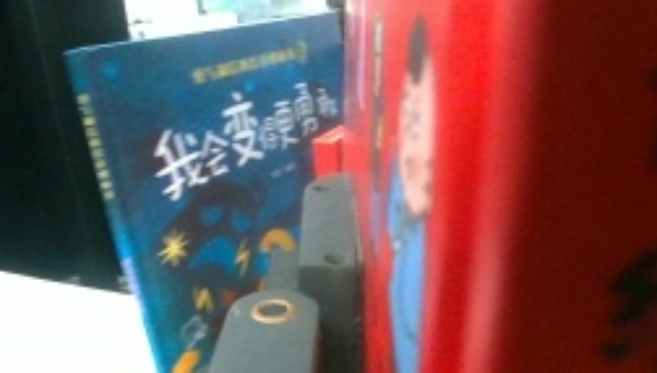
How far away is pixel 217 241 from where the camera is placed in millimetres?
308

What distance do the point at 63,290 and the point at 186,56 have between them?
0.489m

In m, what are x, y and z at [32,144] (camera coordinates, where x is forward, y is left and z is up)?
(1.592, 0.834, 0.118)

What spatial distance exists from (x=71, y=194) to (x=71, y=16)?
0.495m

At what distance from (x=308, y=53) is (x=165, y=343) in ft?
0.666

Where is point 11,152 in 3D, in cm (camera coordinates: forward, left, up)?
(153.3, 86.0, 9.2)

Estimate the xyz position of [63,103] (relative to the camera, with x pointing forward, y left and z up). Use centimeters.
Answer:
(156.7, 73.4, 23.2)

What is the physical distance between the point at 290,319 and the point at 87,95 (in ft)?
0.646

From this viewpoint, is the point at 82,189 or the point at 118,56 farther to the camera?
the point at 82,189

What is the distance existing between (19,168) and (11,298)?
1.035m

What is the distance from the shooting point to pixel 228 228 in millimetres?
314

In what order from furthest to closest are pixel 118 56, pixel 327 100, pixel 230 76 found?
1. pixel 327 100
2. pixel 230 76
3. pixel 118 56

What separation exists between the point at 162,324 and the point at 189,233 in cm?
4.6

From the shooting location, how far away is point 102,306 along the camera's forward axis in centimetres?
63.2

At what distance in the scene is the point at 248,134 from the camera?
32.7 centimetres

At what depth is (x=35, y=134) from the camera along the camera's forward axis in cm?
158.8

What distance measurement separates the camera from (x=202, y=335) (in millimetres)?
300

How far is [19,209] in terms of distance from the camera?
156.5cm

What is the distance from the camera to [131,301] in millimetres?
635

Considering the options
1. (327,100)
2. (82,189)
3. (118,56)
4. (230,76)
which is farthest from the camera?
(82,189)

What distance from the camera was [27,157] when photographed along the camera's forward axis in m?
1.577

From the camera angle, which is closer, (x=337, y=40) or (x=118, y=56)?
(x=118, y=56)

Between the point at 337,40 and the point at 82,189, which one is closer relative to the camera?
the point at 337,40
